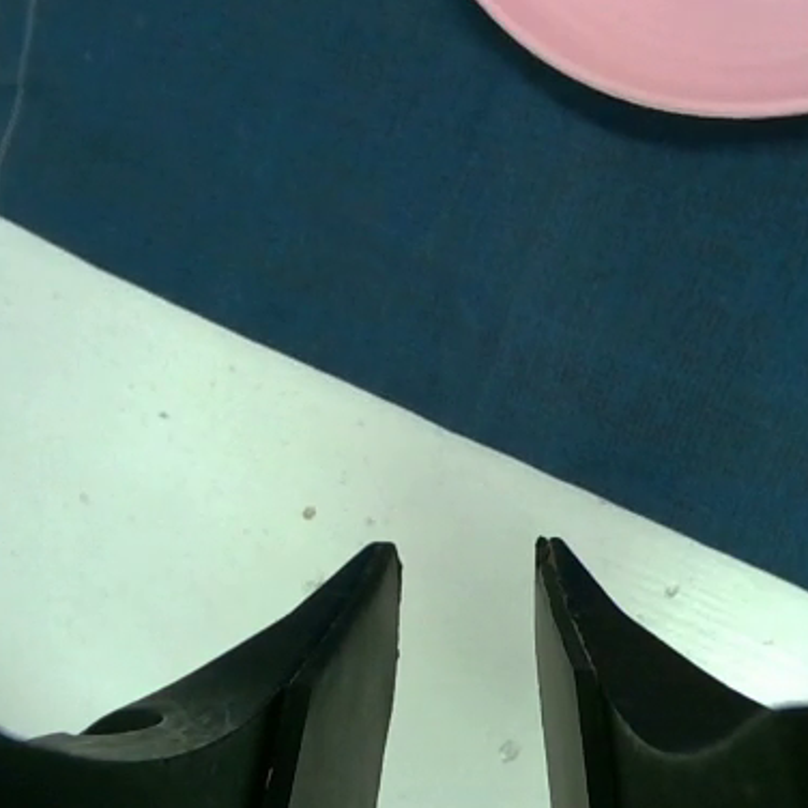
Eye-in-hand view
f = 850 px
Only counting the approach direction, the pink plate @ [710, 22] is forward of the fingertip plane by 0.145 m.
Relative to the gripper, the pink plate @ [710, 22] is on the right.
